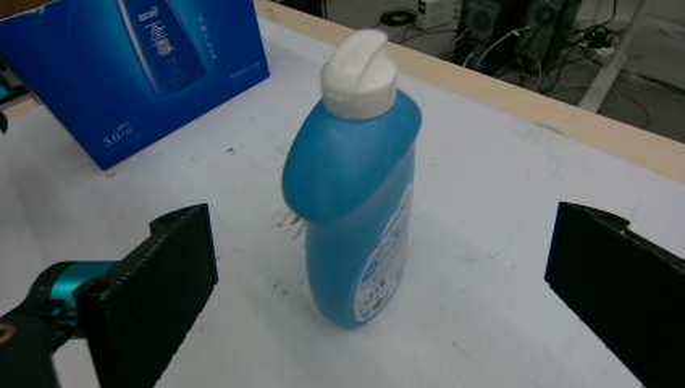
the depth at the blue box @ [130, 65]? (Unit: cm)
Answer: about 36.2 cm
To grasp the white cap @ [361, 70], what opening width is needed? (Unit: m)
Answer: about 0.031 m
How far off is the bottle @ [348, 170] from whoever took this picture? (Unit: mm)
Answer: about 151 mm
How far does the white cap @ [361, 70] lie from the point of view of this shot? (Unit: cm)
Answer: about 14.3 cm
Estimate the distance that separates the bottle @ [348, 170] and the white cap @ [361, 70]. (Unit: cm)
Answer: about 4.1 cm
